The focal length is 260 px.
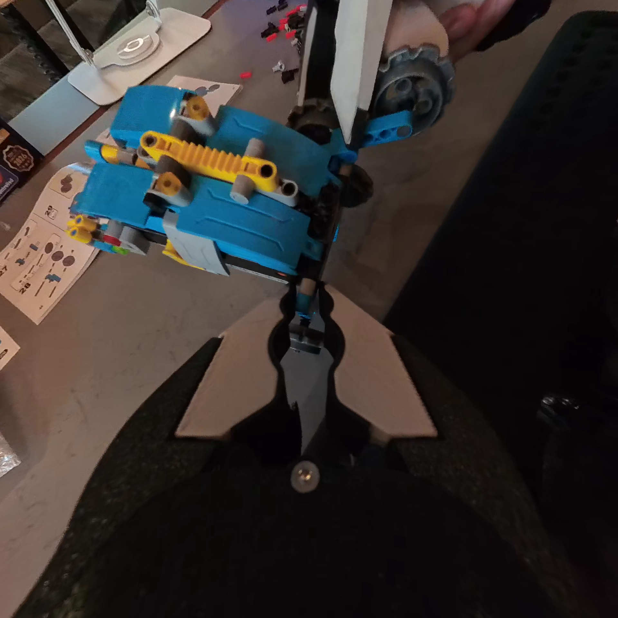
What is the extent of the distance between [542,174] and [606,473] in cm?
20.1

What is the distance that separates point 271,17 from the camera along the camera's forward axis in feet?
1.30

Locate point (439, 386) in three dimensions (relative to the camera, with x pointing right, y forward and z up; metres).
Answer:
(0.038, 0.076, -0.023)

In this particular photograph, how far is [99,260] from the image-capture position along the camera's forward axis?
275 mm

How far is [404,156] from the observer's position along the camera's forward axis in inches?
9.99

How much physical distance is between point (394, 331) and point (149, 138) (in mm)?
165

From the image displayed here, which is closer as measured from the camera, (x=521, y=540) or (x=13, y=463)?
(x=521, y=540)

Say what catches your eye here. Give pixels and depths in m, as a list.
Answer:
- blue-and-yellow plastic brick vehicle model (207, 197): 0.104 m
- instruction booklet (43, 260): 0.285 m
- grey tabletop (100, 351): 0.234 m

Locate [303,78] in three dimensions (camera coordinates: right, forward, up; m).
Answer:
(-0.003, 0.164, 0.146)

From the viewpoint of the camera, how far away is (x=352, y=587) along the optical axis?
39 millimetres

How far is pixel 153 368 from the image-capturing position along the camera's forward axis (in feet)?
0.72

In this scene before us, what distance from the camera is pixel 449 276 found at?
0.18 metres

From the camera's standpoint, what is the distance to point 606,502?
127mm

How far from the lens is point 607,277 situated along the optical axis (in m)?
0.17

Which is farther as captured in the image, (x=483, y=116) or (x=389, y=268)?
(x=483, y=116)

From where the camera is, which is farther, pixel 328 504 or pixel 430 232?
pixel 430 232

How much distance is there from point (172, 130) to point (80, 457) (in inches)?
9.62

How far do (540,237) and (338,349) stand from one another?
18.3 cm
